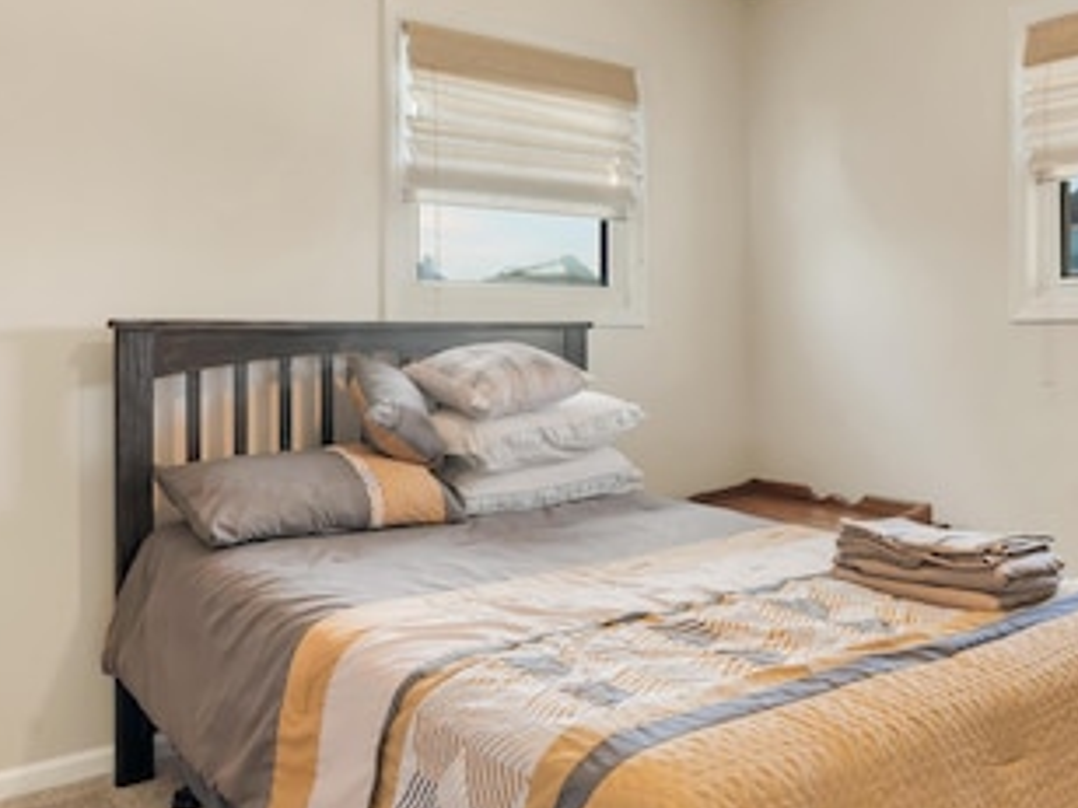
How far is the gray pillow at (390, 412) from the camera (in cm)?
272.5
